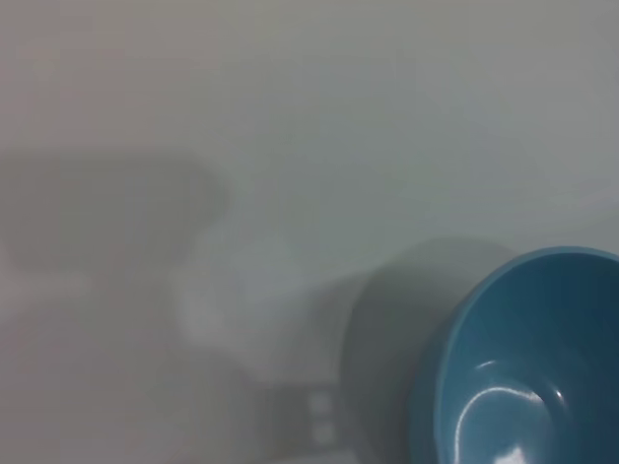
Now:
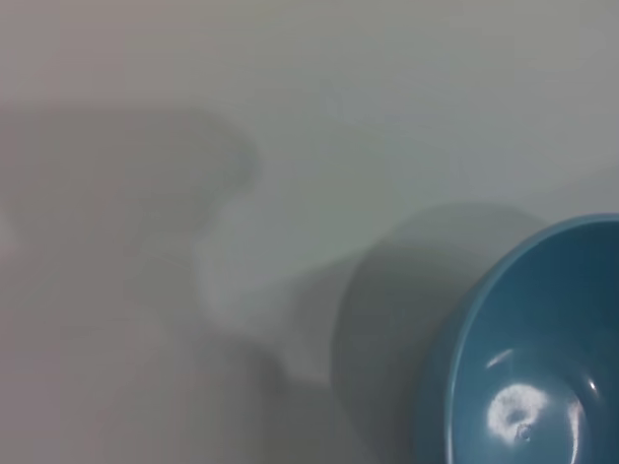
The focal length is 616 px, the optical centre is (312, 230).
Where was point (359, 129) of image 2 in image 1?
[371, 166]
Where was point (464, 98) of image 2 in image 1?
[461, 148]
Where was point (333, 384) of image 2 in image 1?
[337, 379]
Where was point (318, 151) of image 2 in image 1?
[335, 182]
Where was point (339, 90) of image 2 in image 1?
[356, 133]
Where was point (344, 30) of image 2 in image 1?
[363, 84]
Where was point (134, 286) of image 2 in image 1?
[176, 281]
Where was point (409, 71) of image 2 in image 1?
[416, 122]
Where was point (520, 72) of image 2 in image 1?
[510, 130]
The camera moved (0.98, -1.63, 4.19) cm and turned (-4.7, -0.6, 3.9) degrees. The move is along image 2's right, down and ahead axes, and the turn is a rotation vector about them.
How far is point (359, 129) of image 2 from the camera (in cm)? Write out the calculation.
In image 1: (371, 166)
Lens distortion: small
With the camera's turn undone = (371, 166) rotated by (4.7, 0.6, -3.9) degrees = (372, 110)
Parallax in y = 110 - 129 = -19 px
Pixels from centre = 110 - 230 = -120 px
Depth = (focal length × move down - pixels from centre × move ahead) / parallax = (616 × (-1.63) - (-120) × 4.19) / (-19) = (-1004.08 - (-502.8)) / (-19) = -501.28 / (-19) = 26.4 cm
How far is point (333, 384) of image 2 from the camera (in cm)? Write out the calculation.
In image 1: (337, 379)
Lens distortion: small
With the camera's turn undone = (337, 379) rotated by (4.7, 0.6, -3.9) degrees = (351, 324)
Parallax in y = 324 - 384 = -60 px
Pixels from centre = 324 - 230 = 94 px
Depth = (focal length × move down - pixels from centre × move ahead) / parallax = (616 × (-1.63) - 94 × 4.19) / (-60) = (-1004.08 - 393.86) / (-60) = -1397.94 / (-60) = 23.3 cm
